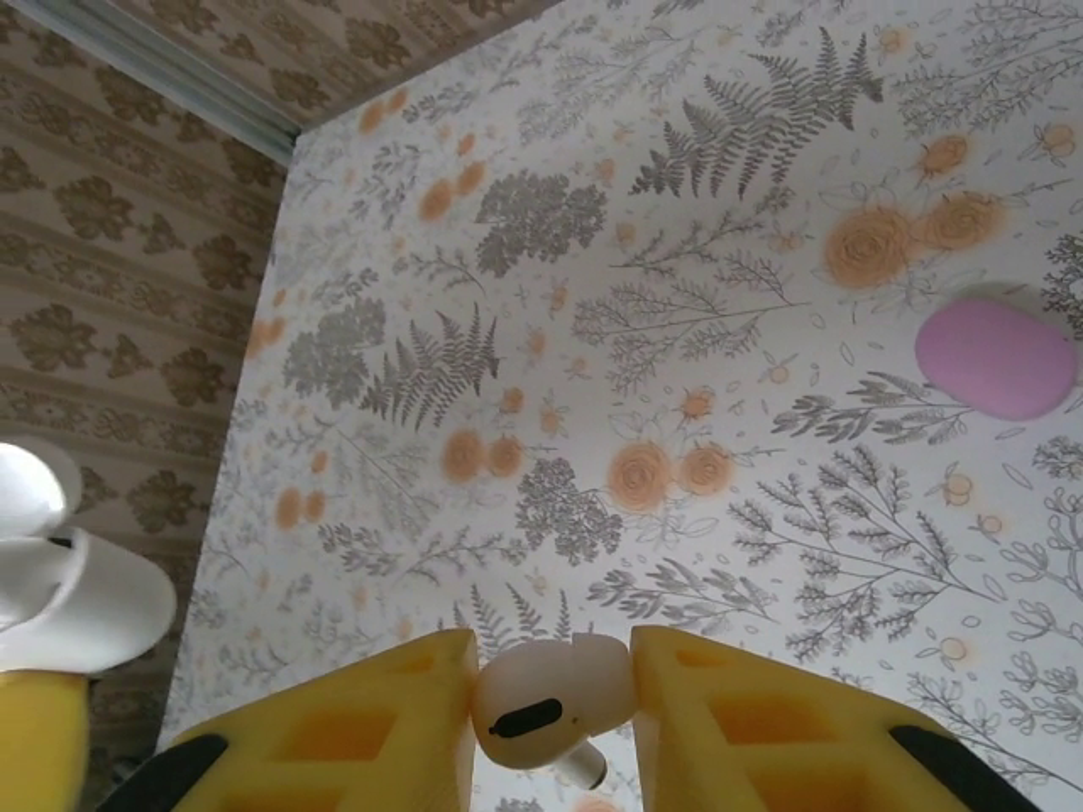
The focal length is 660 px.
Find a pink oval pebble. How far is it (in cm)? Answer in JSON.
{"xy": [995, 359], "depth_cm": 27.0}
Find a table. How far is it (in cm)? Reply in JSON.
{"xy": [677, 254], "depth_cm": 41.0}
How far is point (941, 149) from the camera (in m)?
0.33
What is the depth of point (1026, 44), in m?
0.32
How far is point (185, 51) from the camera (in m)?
0.72
